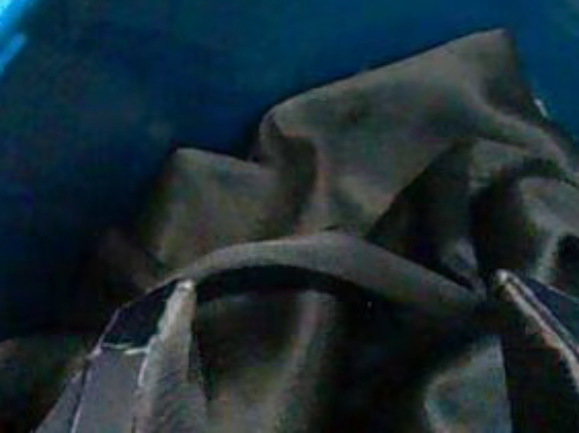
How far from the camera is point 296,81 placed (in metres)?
0.206

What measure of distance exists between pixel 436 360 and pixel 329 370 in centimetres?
1.7

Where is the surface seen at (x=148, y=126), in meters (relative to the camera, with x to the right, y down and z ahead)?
(-0.031, -0.020, 0.182)

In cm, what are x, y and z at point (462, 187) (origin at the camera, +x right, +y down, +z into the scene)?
(3.3, -0.5, 16.4)

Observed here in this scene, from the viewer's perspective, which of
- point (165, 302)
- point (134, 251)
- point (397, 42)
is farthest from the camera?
point (397, 42)

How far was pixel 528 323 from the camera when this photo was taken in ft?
0.327

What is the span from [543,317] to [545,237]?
51 mm

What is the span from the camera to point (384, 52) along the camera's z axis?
218mm

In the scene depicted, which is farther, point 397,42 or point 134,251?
point 397,42

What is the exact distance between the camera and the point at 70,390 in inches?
3.33

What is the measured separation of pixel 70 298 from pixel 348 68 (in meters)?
0.092

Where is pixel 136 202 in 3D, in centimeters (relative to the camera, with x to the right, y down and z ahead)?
(-3.3, -0.3, 18.0)

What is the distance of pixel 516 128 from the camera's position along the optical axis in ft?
0.625

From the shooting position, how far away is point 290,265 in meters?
0.127

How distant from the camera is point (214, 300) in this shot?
12.7cm

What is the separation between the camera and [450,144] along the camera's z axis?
186 millimetres

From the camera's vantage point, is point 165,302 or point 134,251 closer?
point 165,302

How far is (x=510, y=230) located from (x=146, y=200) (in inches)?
2.82

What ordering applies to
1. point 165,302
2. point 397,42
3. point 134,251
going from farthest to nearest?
point 397,42 > point 134,251 > point 165,302

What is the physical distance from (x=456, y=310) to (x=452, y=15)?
0.110 metres

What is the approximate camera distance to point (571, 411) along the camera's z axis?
0.283 feet

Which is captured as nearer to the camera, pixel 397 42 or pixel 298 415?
pixel 298 415

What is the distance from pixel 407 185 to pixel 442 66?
0.031 m
